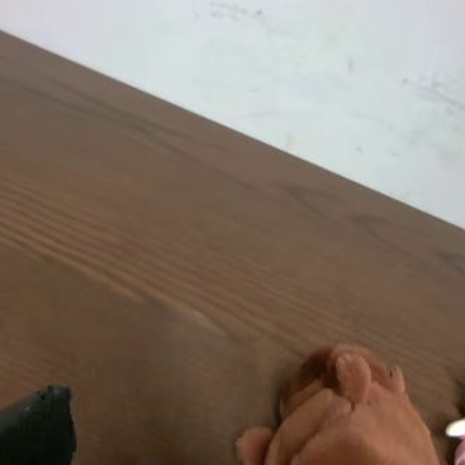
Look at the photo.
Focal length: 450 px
sideways move needed to align with the plush at (345, 451)?
Right 2.6 cm.
Tool tip moves 2 cm along its heading. Still short of the plush at (345, 451) afterwards?
Yes.
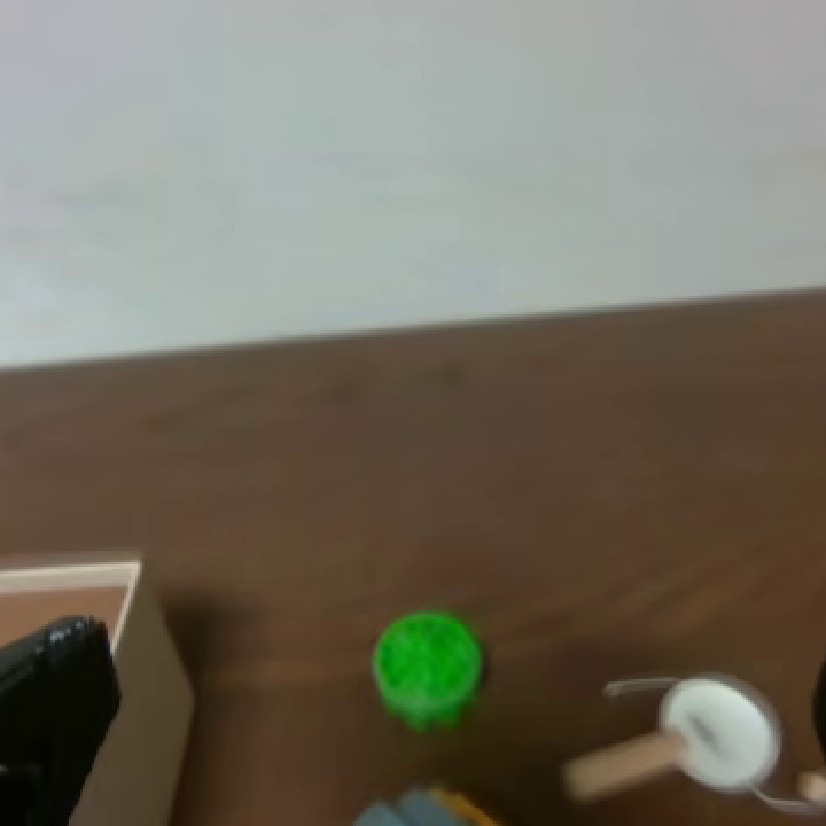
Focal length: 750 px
sideways move needed to align with the wooden handle?
Right 6.7 cm.
Tool tip moves 7 cm along its heading. Still short of the wooden handle afterwards?
Yes.
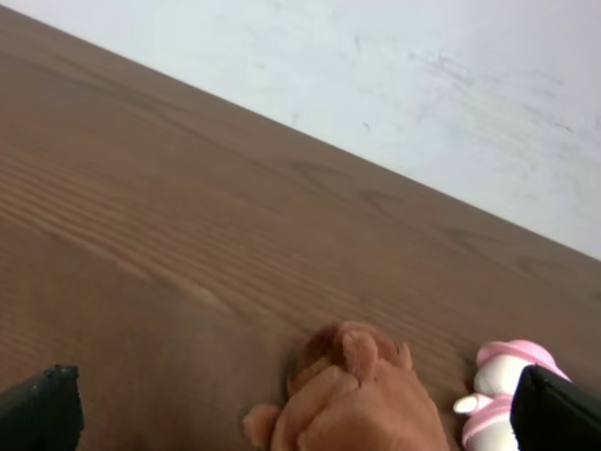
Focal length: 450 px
sideways move needed to align with the plush at (353, 429)?
Right 2.6 cm.
Tool tip moves 4 cm along its heading. Still short of the plush at (353, 429) afterwards?
Yes.
